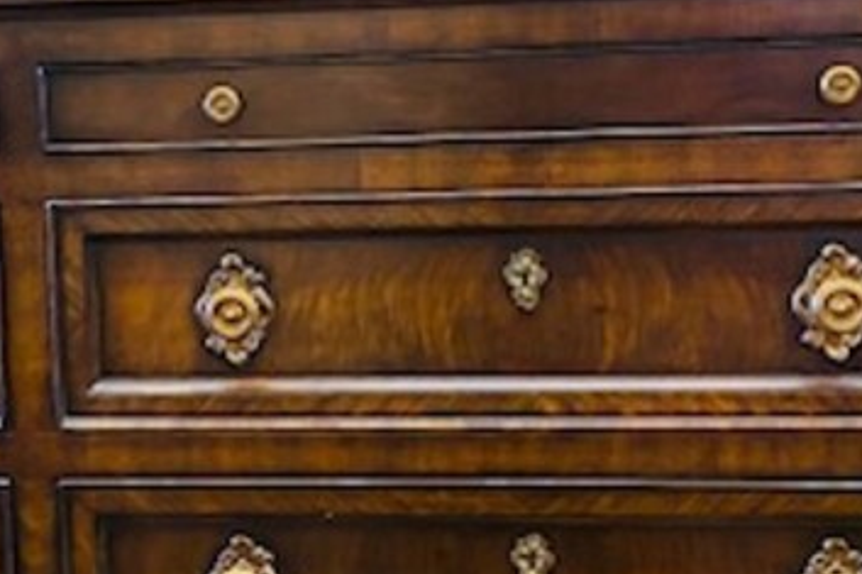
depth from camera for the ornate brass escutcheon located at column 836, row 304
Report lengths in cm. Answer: Maybe 194.3 cm.
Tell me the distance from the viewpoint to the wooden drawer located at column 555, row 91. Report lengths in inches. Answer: Somewhere near 76.7 in.
